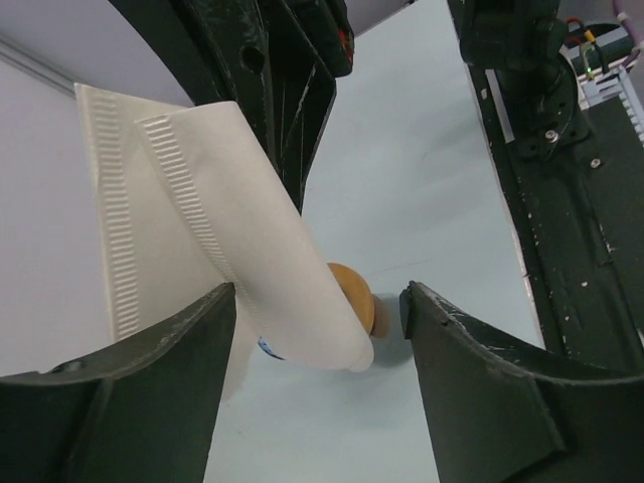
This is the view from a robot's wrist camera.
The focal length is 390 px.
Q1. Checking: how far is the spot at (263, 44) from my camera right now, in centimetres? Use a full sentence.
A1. The camera is separated from the spot at (263, 44) by 13.7 cm.

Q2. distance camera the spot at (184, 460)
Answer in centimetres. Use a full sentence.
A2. Seen from the camera, the spot at (184, 460) lies at a depth of 9.6 cm.

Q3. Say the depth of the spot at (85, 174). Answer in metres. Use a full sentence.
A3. Relative to the camera, the spot at (85, 174) sits at a depth of 0.794 m.

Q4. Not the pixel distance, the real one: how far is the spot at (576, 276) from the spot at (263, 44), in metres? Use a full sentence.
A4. A string stretched from the spot at (576, 276) to the spot at (263, 44) would measure 0.390 m.

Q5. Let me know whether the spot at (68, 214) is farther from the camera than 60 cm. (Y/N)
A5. Y

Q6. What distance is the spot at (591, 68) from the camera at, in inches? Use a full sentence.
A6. Along the camera's viewing axis, the spot at (591, 68) is 17.2 in out.

